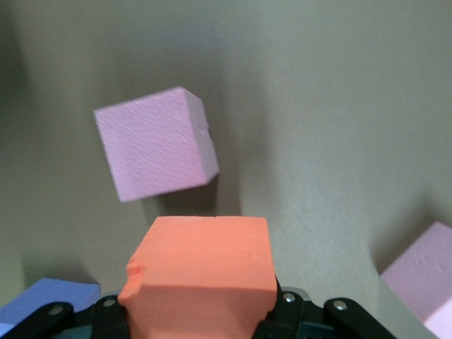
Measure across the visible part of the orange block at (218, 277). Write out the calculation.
True size ≈ 6.0 cm
Endpoints: (128, 277), (275, 277)
Size in pixels = 275 − 128 = 147 px
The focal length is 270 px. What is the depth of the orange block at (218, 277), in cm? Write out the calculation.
Distance = focal length × true size / size in pixels = 270 × 6.0 / 147 = 11.0 cm
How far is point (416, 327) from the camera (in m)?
0.23
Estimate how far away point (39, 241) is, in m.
0.26
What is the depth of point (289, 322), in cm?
9.3
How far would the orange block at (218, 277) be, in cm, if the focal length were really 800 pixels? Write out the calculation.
Distance = focal length × true size / size in pixels = 800 × 6.0 / 147 = 32.7 cm
